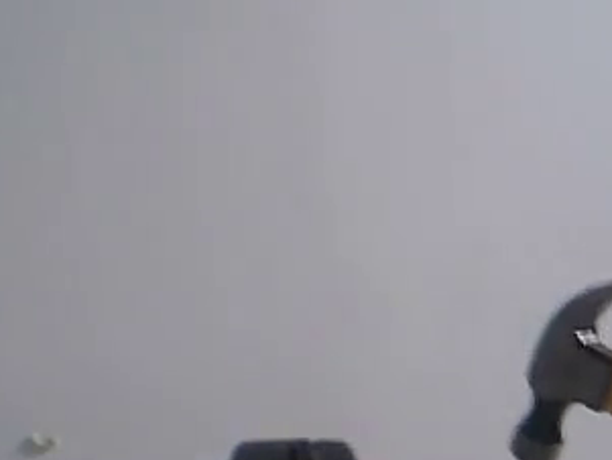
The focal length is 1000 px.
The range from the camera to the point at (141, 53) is 63.9 cm.
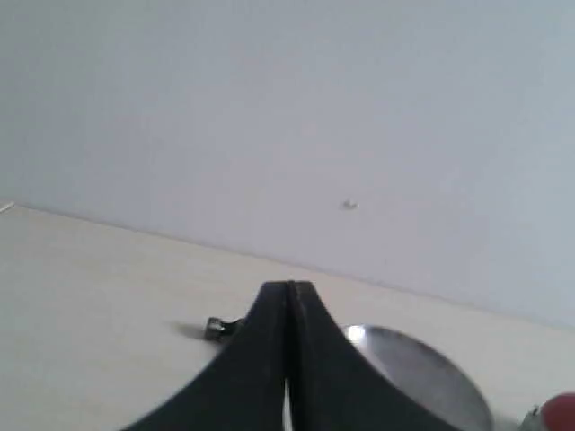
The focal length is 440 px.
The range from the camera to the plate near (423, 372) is 55.1 cm.
